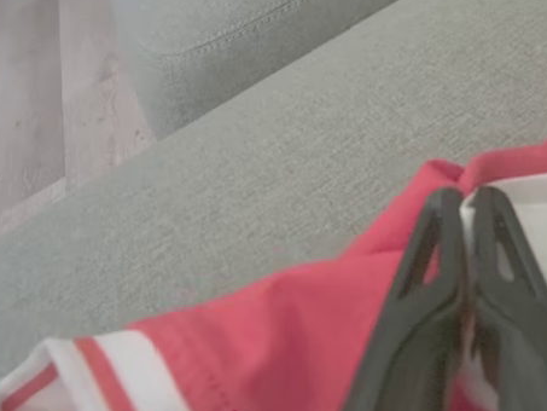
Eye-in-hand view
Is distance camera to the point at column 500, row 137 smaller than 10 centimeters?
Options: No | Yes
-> No
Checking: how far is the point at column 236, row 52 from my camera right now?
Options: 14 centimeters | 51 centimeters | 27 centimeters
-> 51 centimeters
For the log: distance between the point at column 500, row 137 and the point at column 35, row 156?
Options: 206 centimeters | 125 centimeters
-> 125 centimeters
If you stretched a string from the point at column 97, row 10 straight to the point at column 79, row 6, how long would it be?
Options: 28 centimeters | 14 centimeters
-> 14 centimeters
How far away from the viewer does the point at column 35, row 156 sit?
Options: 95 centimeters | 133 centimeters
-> 133 centimeters
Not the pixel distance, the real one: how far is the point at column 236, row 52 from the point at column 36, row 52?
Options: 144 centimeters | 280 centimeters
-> 144 centimeters
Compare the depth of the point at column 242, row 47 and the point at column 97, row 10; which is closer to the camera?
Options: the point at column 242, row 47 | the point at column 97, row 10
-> the point at column 242, row 47
